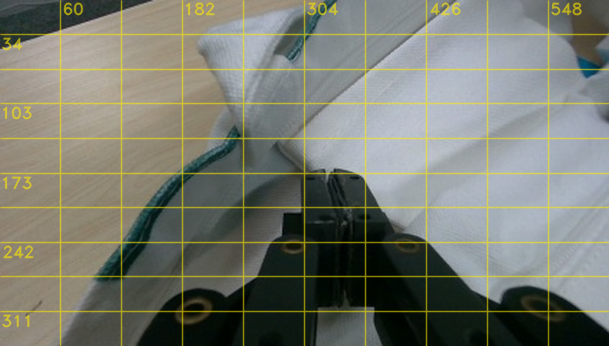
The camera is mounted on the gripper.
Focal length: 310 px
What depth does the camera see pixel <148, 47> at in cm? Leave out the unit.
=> 26.1
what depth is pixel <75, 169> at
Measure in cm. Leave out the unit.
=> 20.4
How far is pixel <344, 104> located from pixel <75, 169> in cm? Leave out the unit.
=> 18.0
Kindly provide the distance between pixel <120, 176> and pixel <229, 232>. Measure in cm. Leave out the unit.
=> 8.7
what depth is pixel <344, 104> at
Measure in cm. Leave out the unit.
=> 16.8
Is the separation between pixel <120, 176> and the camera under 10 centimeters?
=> No.
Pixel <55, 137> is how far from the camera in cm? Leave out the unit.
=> 21.2
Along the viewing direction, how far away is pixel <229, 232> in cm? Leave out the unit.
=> 18.9
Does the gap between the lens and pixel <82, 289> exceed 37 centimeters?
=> No.
